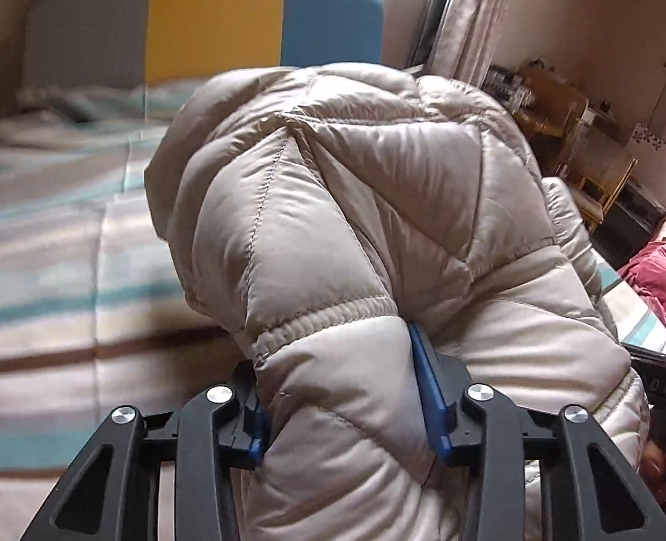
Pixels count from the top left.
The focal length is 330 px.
- Do you have the padded jacket in sight?
- yes
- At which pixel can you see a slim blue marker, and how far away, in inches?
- I don't see the slim blue marker anywhere in the frame.
